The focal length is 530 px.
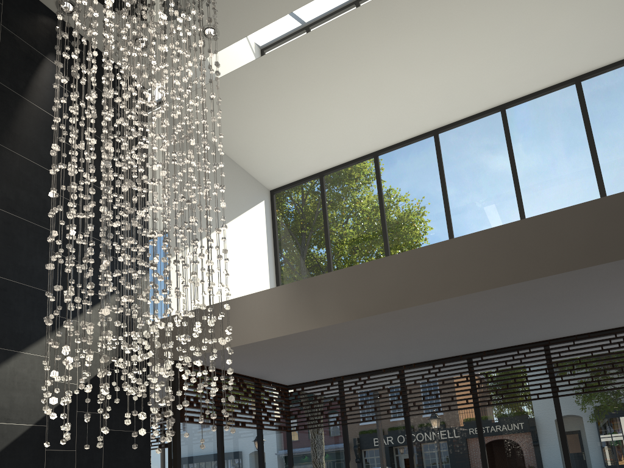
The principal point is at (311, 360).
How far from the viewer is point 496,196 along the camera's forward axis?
259 inches

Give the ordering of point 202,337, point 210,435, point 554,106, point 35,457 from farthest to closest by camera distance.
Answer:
point 554,106
point 210,435
point 202,337
point 35,457

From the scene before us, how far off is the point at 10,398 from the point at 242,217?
4.32 metres

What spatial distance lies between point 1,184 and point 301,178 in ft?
15.3

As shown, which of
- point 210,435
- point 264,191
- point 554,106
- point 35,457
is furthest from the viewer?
point 264,191

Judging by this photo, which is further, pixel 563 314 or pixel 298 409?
pixel 298 409

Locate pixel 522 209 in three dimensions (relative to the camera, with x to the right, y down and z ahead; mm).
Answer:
(2552, -1822, 6368)

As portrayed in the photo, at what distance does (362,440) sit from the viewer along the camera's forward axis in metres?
6.87

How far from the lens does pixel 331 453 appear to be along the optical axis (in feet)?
23.1

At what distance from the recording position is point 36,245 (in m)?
4.35

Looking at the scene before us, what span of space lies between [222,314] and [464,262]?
6.58 feet

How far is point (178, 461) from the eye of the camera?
5.30m

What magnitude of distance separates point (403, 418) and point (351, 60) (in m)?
4.20

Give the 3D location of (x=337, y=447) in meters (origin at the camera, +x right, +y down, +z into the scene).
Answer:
(0.34, 1.17, 7.02)

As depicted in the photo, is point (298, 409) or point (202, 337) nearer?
point (202, 337)

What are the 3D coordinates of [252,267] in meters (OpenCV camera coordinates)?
(-0.83, -1.30, 7.38)

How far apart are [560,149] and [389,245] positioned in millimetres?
2313

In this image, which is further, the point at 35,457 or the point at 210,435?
the point at 210,435

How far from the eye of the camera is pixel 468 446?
245 inches

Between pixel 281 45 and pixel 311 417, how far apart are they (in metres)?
4.43

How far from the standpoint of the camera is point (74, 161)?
12.0 feet

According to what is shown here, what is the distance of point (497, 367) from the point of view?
6.16 metres

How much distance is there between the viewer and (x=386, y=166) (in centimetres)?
737
